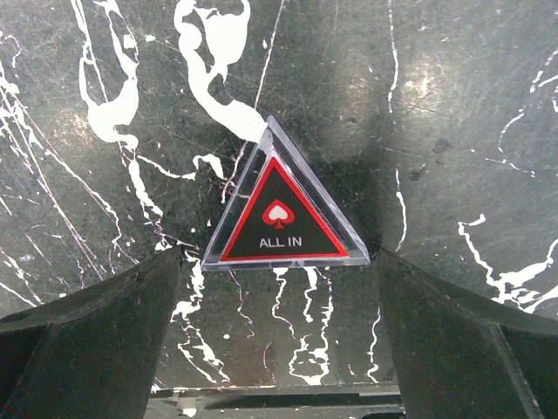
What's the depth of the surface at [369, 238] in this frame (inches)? Approximately 5.8 inches.
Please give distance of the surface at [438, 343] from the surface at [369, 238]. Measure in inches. That's roughly 2.5 inches.
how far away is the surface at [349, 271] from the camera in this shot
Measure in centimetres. The camera is 15.9 centimetres from the surface at [349, 271].
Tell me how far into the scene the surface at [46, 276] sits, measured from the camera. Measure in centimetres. 16.6 centimetres from the camera.
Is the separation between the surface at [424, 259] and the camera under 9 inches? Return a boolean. True
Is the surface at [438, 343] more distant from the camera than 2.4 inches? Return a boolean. True
